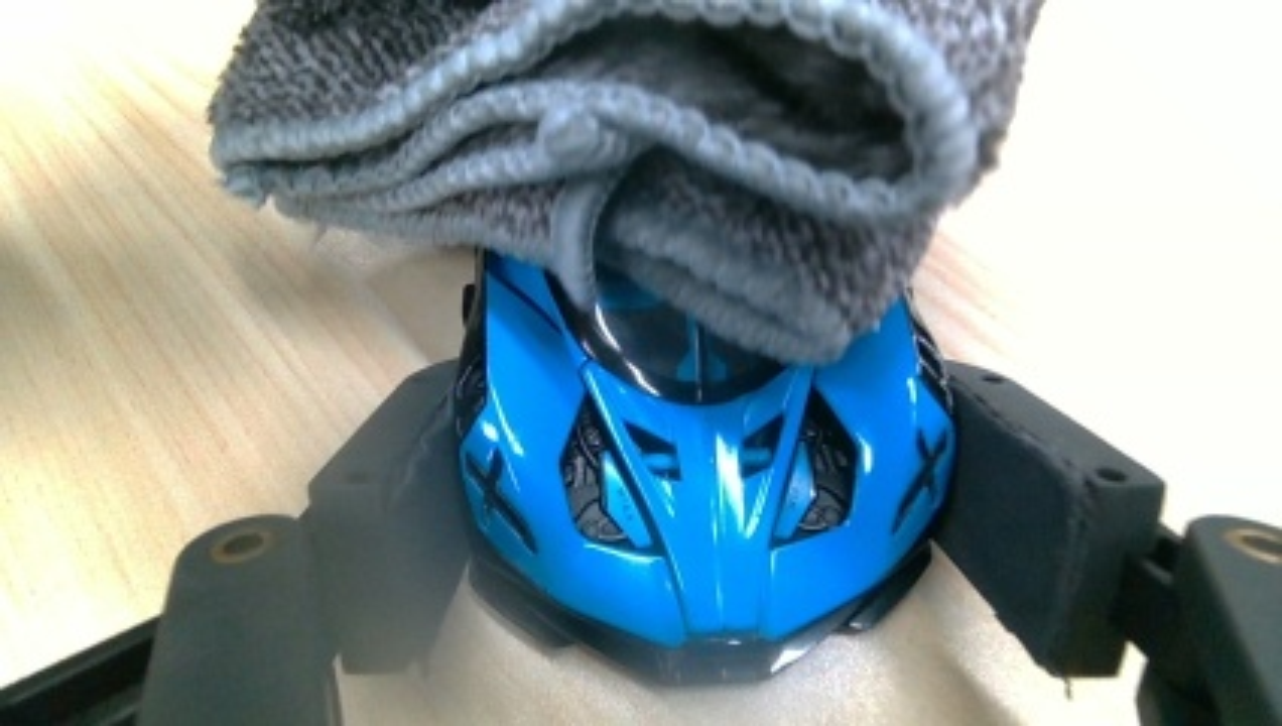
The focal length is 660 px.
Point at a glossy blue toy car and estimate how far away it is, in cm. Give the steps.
Position in the image: (706, 485)
Edge pixels: (459, 455), (937, 508)
Size in pixels = sqrt((937 - 459)^2 + (508 - 455)^2) = 481 px
Actual size ≈ 5.5 cm
Distance from the camera = focal length * actual size / size in pixels = 660 * 5.5 / 481 = 7.5 cm
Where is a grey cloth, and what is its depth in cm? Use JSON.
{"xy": [733, 146], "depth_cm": 6.3}
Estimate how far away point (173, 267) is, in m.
0.130
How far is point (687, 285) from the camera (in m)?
0.073
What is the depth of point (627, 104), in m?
0.070
